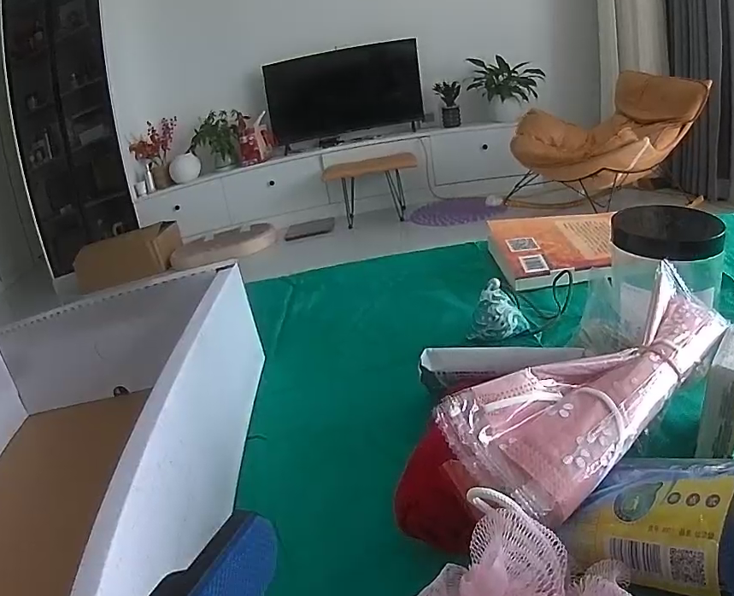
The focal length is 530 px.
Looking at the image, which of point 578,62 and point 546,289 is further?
point 578,62

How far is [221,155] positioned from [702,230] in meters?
2.979

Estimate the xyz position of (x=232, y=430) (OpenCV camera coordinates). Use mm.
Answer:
(-98, 90, 359)

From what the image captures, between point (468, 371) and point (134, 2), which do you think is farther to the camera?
point (134, 2)

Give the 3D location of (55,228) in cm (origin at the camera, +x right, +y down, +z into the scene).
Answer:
(-213.0, -51.8, 308.3)

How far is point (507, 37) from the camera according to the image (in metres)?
2.656

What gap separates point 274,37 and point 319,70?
351 mm

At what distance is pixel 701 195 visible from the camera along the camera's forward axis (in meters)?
2.272

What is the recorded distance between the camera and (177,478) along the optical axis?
9.81 inches

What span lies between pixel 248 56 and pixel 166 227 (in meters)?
1.055

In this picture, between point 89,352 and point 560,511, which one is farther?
point 89,352

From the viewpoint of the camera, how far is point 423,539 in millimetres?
243

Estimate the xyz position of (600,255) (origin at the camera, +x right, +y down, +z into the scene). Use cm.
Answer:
(24.1, -4.8, 51.1)

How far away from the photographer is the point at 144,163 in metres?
2.974

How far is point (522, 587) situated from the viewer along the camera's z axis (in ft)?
0.482

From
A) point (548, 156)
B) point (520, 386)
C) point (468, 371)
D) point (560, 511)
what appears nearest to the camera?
point (560, 511)

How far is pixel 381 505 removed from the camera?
292 millimetres

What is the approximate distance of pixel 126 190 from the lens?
2.995 m

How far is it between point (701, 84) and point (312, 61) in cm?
199.5

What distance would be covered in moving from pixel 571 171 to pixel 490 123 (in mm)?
1073

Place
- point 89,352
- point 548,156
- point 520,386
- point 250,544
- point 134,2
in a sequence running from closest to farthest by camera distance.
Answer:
point 250,544 → point 520,386 → point 89,352 → point 548,156 → point 134,2

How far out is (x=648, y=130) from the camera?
196.7 cm

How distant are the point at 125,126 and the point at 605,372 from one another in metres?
3.318
